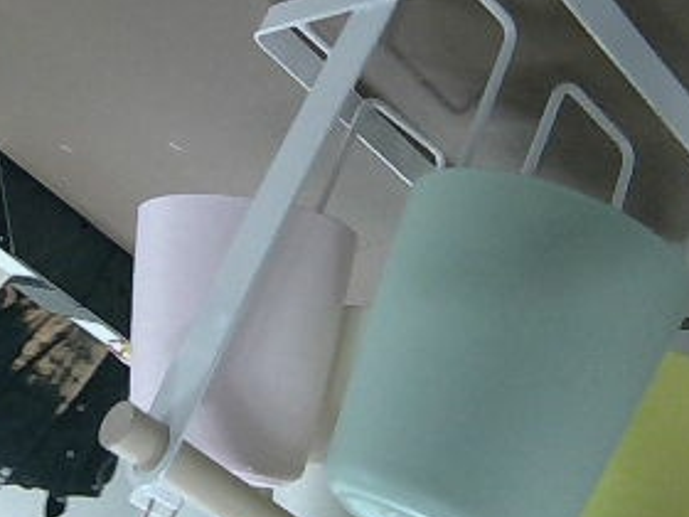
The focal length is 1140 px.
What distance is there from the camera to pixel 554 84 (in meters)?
0.391

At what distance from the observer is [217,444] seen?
33.5cm

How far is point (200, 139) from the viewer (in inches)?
21.64

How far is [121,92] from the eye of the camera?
0.542 m

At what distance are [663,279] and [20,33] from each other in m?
0.352

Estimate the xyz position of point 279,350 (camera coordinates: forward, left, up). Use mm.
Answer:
(340, 19, -27)

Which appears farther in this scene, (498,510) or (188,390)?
(188,390)

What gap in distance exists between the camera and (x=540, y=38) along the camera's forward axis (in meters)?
0.372

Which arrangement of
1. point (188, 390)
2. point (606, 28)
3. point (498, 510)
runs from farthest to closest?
point (606, 28)
point (188, 390)
point (498, 510)

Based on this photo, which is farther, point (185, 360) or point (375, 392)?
point (185, 360)

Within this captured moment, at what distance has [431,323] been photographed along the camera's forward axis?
28.2cm

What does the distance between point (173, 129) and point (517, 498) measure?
1.087 feet

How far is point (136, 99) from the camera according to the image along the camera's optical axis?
1.774 feet

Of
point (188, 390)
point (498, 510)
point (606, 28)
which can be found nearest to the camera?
point (498, 510)

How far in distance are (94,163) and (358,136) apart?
233 millimetres

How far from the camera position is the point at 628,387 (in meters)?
0.288

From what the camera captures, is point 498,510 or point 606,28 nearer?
point 498,510

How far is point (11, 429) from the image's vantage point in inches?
91.75

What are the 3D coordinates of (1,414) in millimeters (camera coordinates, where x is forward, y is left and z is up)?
(2327, 706, -326)

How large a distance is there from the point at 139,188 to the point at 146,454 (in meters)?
0.365

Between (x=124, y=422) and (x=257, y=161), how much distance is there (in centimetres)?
26.1

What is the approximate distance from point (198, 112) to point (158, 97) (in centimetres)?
2.1

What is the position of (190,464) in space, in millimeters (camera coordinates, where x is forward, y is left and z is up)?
(308, 41, -55)
